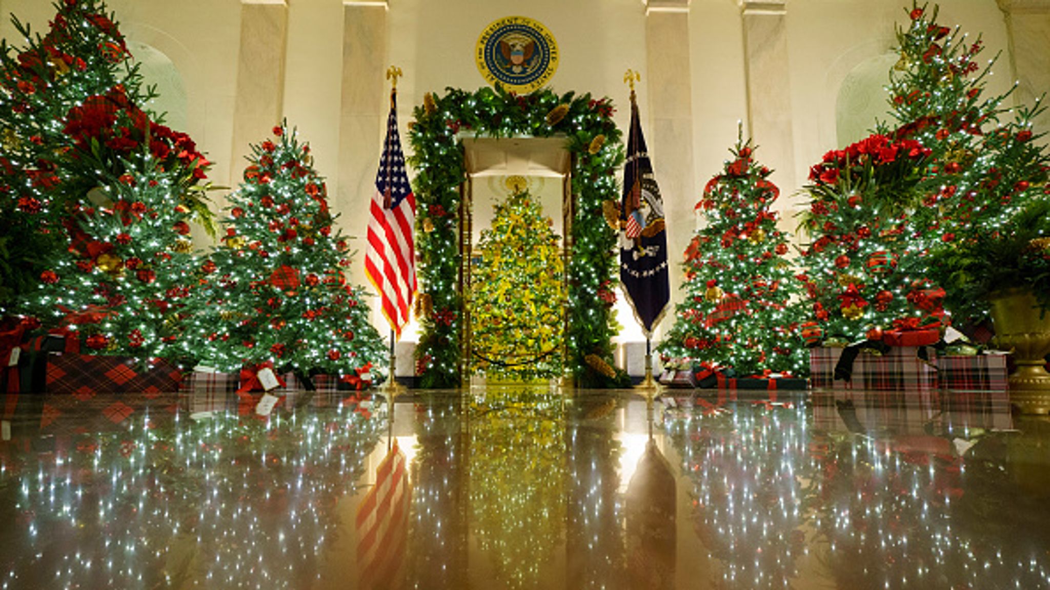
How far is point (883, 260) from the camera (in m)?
5.340
